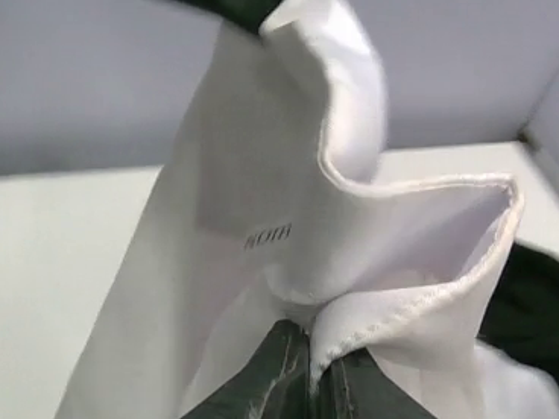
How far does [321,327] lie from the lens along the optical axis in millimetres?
121

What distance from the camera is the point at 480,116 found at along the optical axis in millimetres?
827

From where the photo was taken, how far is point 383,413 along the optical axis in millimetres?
83

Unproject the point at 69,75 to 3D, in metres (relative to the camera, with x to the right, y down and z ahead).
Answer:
(-0.205, -0.130, 0.612)

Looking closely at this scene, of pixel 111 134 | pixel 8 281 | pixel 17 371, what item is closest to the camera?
pixel 17 371

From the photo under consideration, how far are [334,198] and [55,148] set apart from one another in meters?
0.608

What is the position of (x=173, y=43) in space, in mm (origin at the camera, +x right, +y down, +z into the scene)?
(-104, -164, 616)

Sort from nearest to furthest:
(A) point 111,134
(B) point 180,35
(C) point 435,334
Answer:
(C) point 435,334
(B) point 180,35
(A) point 111,134

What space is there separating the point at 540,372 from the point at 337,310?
1.449ft

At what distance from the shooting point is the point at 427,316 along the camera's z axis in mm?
115

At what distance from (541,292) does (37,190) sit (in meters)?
0.527

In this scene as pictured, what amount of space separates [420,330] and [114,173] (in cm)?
58.5

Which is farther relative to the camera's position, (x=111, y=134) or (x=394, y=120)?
(x=394, y=120)

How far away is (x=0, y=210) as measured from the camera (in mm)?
604

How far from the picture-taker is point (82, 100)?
0.638 meters

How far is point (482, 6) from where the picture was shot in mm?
683

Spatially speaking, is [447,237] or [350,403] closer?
[350,403]

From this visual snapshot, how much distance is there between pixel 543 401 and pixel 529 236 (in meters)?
0.284

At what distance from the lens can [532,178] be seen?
0.783 metres

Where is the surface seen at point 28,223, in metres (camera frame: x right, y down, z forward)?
(-0.244, 0.015, 0.598)

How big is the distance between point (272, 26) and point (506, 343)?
442mm

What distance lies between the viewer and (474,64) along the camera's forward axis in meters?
0.750

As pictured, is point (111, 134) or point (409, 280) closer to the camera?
point (409, 280)
